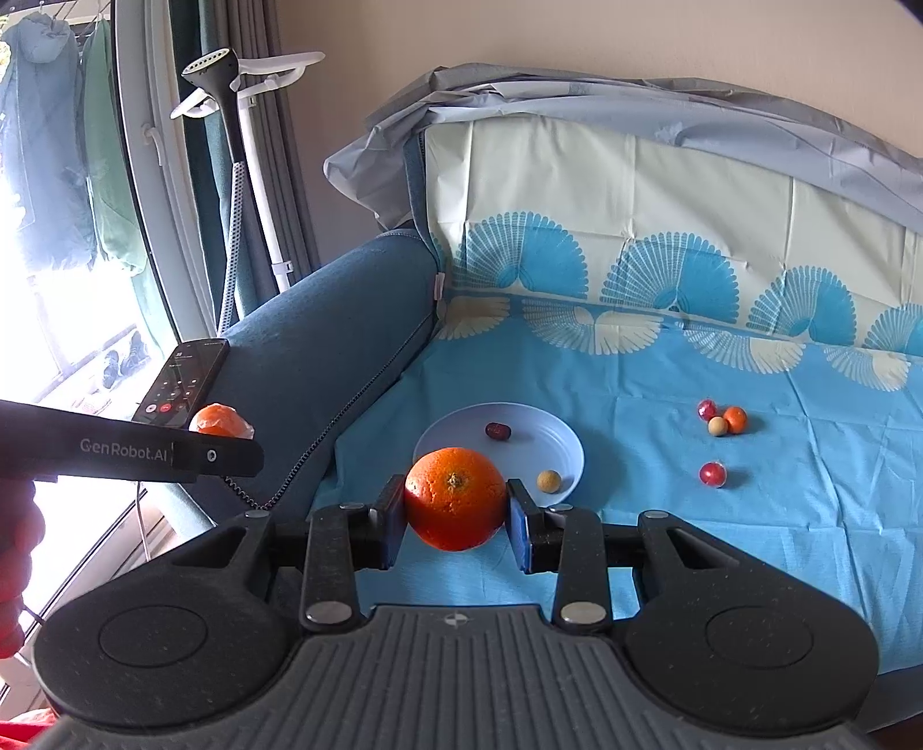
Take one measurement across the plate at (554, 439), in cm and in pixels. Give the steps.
Actual size ~ 19.9 cm
Edges: (435, 420), (583, 473)
Apparent size = sqrt((583 - 435)**2 + (473 - 420)**2) = 157 px
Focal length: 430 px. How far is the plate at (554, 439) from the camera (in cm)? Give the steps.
Depth = focal length * actual size / apparent size = 430 * 19.9 / 157 = 54.5 cm
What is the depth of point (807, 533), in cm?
35.0
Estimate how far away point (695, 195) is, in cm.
64.6
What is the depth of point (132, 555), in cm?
88.9
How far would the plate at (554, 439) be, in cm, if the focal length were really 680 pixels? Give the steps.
Depth = focal length * actual size / apparent size = 680 * 19.9 / 157 = 86.2 cm
